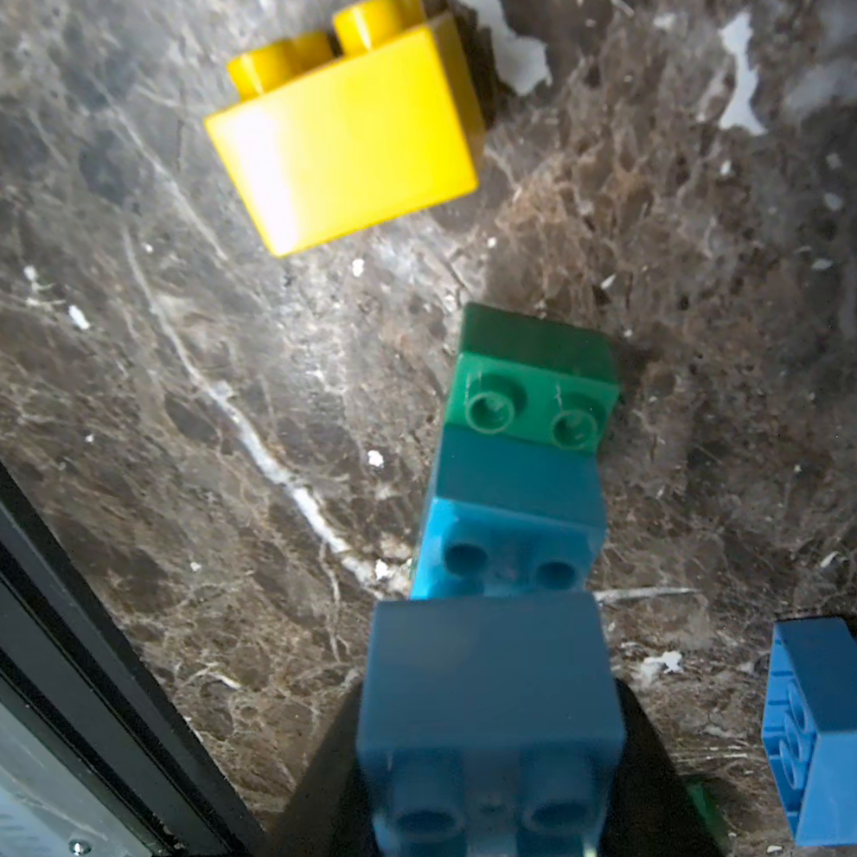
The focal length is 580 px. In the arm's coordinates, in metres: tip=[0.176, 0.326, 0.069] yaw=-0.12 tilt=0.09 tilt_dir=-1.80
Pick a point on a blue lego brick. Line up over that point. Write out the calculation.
Blue lego brick: pixel (487, 673)
Where the gripper would land: (487, 702)
Offset right in the image ≈ 0.000 m
Offset up in the image ≈ 0.023 m
Image right, in the arm's axes = (cos(yaw), sin(yaw)) = (cos(-0.12), sin(-0.12)) = (0.993, -0.120)
Image up, in the arm's axes = (-sin(yaw), cos(yaw)) = (0.120, 0.993)
Move = offset right · image right + offset up · image up = 0.000 · (0.993, -0.120) + 0.023 · (0.120, 0.993) = (0.003, 0.023) m
New position = tip + move = (0.176, 0.326) + (0.003, 0.023) = (0.179, 0.349) m
Length of the move = √(0.003² + 0.023²) = 0.023 m
Lined up before the move (within 0.02 m)? 0.023 ≥ 0.02, so no
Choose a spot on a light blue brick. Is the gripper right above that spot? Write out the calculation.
Light blue brick: pixel (510, 521)
Where the gripper would land: (487, 702)
Offset right in the image ≈ 0.004 m
Offset up in the image ≈ 0.020 m
Image right, in the arm's axes = (cos(yaw), sin(yaw)) = (cos(-0.12), sin(-0.12)) = (0.993, -0.120)
Image up, in the arm's axes = (-sin(yaw), cos(yaw)) = (0.120, 0.993)
Move = offset right · image right + offset up · image up = 0.004 · (0.993, -0.120) + 0.020 · (0.120, 0.993) = (0.006, 0.019) m
New position = tip + move = (0.176, 0.326) + (0.006, 0.019) = (0.182, 0.345) m
Length of the move = √(0.006² + 0.019²) = 0.01992 m
Lined up (within 0.02 m)? 0.01992 < 0.02, so yes
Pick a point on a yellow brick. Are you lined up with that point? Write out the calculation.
Yellow brick: pixel (348, 124)
Where the gripper would land: (487, 702)
Offset right in the image ≈ -0.020 m
Offset up in the image ≈ 0.078 m
Image right, in the arm's axes = (cos(yaw), sin(yaw)) = (cos(-0.12), sin(-0.12)) = (0.993, -0.120)
Image up, in the arm's axes = (-sin(yaw), cos(yaw)) = (0.120, 0.993)
Move = offset right · image right + offset up · image up = -0.020 · (0.993, -0.120) + 0.078 · (0.120, 0.993) = (-0.010, 0.080) m
New position = tip + move = (0.176, 0.326) + (-0.010, 0.080) = (0.166, 0.406) m
Length of the move = √((-0.010)² + 0.080²) = 0.081 m
Lined up (within 0.02 m)? 0.081 ≥ 0.02, so no
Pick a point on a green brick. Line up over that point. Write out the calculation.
Green brick: pixel (529, 384)
Where the gripper would land: (487, 702)
Offset right in the image ≈ 0.007 m
Offset up in the image ≈ 0.034 m
Image right, in the arm's axes = (cos(yaw), sin(yaw)) = (cos(-0.12), sin(-0.12)) = (0.993, -0.120)
Image up, in the arm's axes = (-sin(yaw), cos(yaw)) = (0.120, 0.993)
Move = offset right · image right + offset up · image up = 0.007 · (0.993, -0.120) + 0.034 · (0.120, 0.993) = (0.011, 0.033) m
New position = tip + move = (0.176, 0.326) + (0.011, 0.033) = (0.187, 0.359) m
Length of the move = √(0.011² + 0.033²) = 0.035 m
Lined up before the move (within 0.02 m)? 0.035 ≥ 0.02, so no
